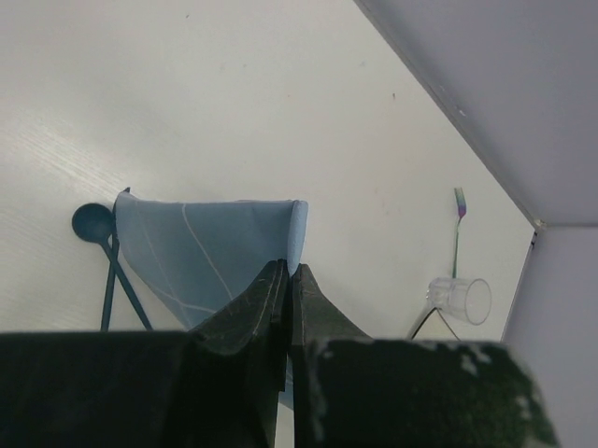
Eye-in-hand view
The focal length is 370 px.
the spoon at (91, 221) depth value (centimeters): 39.6
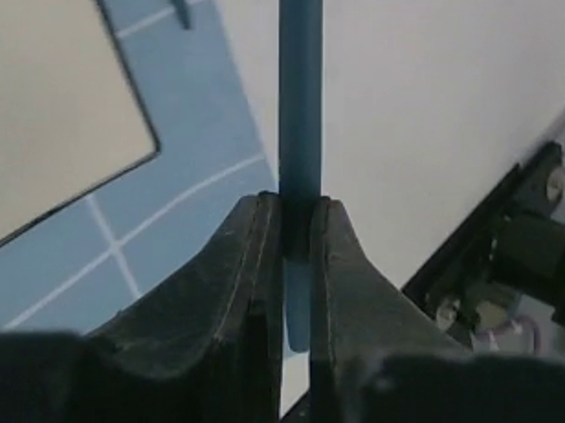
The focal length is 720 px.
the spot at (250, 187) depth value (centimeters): 35.1
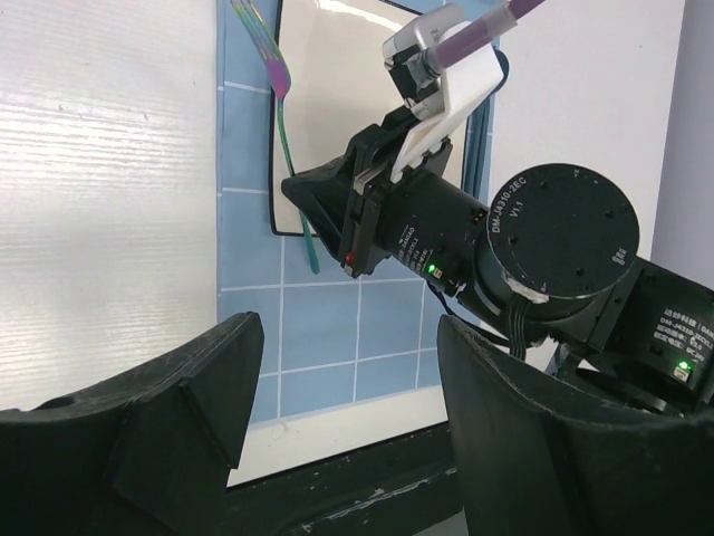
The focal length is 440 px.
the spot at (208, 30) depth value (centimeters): 32.9
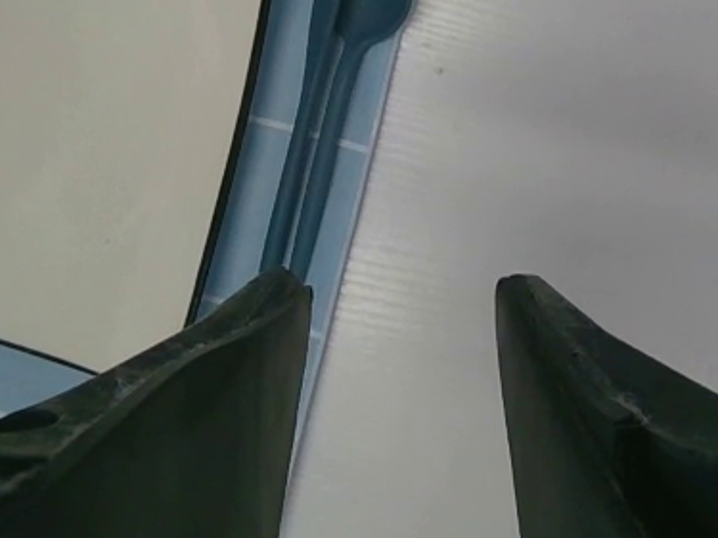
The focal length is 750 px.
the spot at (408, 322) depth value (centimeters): 32.9
